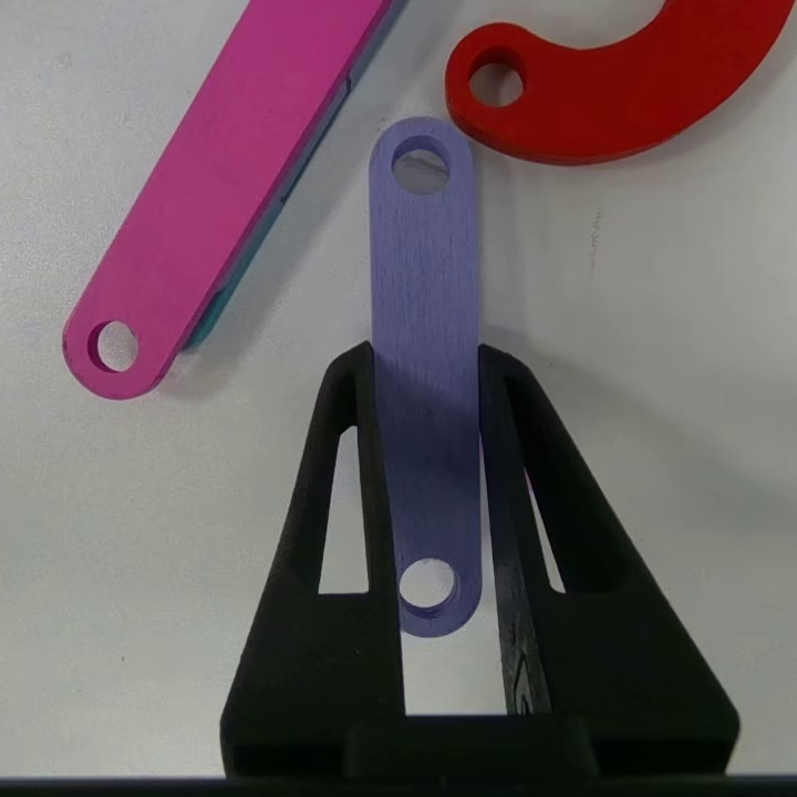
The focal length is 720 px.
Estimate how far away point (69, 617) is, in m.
0.151
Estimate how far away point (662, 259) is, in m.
0.130
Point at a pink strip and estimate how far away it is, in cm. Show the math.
Pixel: (297, 40)
Edges: (165, 151), (265, 208)
Apparent size = √((265 − 165)² + (208 − 151)²) = 115 px
Real size ≈ 2.0 cm
Distance = focal length × real size / apparent size = 720 × 2.0 / 115 = 12.5 cm
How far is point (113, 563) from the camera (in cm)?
14.8
